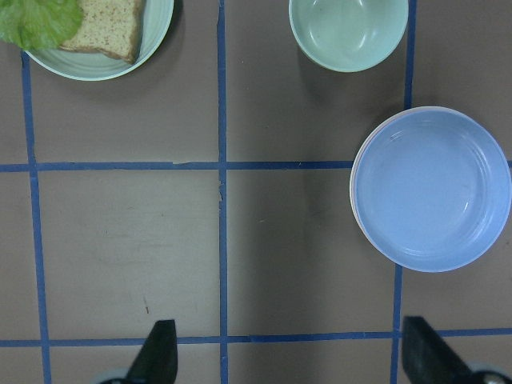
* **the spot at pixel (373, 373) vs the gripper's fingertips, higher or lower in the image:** lower
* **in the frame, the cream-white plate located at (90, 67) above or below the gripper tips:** above
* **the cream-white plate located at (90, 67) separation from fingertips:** 42.0 centimeters
